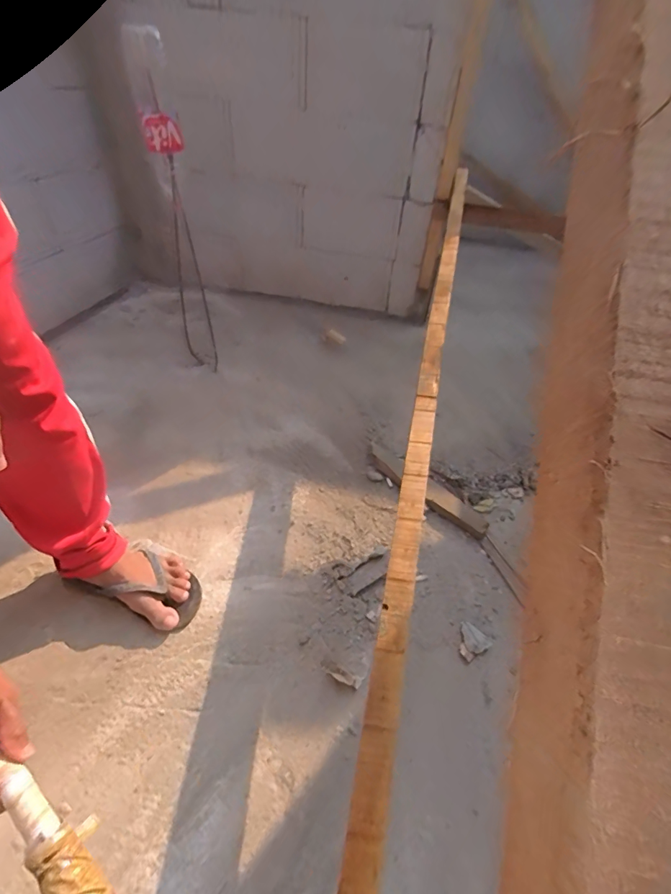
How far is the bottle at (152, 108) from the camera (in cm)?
88.1
